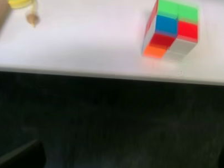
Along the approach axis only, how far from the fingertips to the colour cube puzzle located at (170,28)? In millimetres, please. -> ~124 millimetres
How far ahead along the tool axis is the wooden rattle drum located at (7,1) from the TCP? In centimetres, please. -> ~15.9 centimetres
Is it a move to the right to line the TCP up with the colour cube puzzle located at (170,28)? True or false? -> true
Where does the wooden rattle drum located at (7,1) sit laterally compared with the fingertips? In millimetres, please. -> left by 148 millimetres
